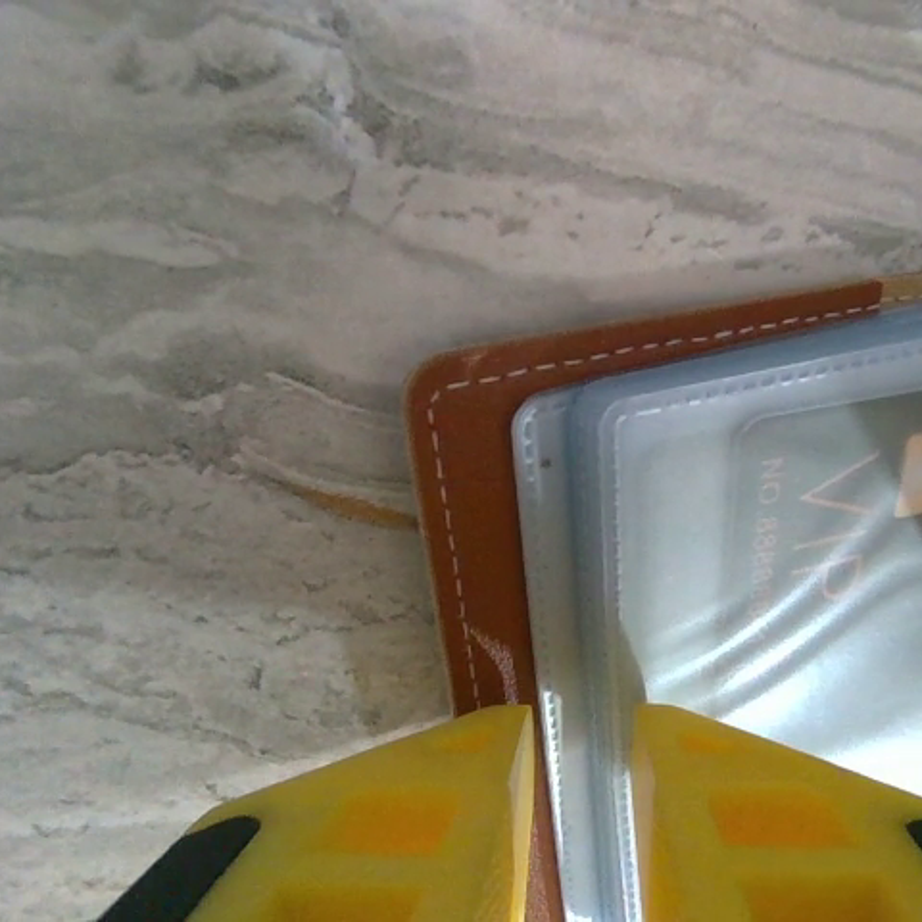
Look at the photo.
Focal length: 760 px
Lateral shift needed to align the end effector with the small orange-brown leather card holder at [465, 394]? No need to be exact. Left by 12mm.
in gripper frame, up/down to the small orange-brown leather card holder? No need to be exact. Up by 45mm.
